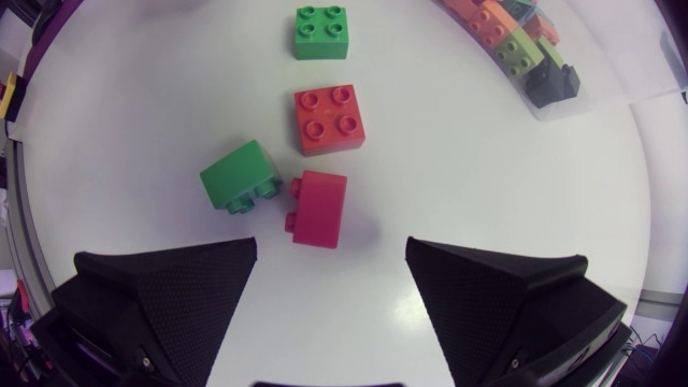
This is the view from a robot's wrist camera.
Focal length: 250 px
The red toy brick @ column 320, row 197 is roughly 0.019 m across.
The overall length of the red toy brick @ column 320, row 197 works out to 0.031 m.
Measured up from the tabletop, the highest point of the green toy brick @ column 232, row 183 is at 0.030 m.
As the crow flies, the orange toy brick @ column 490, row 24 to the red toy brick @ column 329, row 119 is 0.149 m.
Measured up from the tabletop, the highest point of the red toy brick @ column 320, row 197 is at 0.030 m.
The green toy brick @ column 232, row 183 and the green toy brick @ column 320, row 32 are 0.099 m apart.
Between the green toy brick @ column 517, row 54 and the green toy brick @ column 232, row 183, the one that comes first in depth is the green toy brick @ column 232, row 183.
